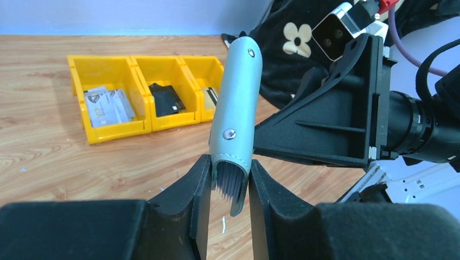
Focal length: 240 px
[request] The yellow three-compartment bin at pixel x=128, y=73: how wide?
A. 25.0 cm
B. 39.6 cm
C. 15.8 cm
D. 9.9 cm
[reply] A
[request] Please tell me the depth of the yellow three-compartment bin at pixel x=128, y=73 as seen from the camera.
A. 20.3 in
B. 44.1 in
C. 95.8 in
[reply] A
